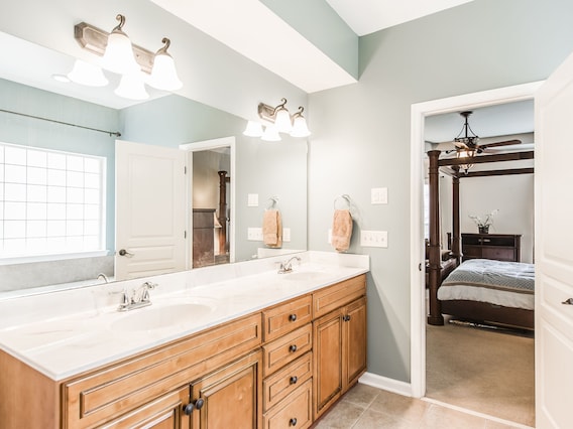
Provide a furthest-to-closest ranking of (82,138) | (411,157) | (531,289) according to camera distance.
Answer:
(531,289), (411,157), (82,138)

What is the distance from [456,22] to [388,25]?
459 mm

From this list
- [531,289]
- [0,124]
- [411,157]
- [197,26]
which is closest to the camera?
[0,124]

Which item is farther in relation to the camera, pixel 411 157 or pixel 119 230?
pixel 411 157

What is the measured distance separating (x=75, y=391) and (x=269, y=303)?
0.86 metres

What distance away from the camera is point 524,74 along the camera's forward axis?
2099 millimetres

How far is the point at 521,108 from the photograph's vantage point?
14.1 ft

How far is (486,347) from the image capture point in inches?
132

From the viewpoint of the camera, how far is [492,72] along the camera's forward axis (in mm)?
2204

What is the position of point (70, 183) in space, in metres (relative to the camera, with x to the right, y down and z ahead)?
(-0.90, -0.13, 1.48)

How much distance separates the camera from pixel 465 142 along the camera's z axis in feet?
14.2

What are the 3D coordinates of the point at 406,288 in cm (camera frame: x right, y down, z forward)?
(86, 53, 251)

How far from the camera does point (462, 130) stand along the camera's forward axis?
5.38 metres

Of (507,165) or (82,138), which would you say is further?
(507,165)

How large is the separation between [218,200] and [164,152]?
1.55 ft

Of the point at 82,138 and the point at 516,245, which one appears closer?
the point at 82,138

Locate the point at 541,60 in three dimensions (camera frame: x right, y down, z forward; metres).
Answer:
(1.50, -0.90, 2.05)

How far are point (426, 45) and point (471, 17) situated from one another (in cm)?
30

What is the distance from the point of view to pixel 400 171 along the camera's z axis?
2.52 meters

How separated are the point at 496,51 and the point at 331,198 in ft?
4.81

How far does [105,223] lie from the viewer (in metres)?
1.59

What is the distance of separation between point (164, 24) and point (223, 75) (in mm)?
482

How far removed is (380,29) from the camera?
2.61 meters
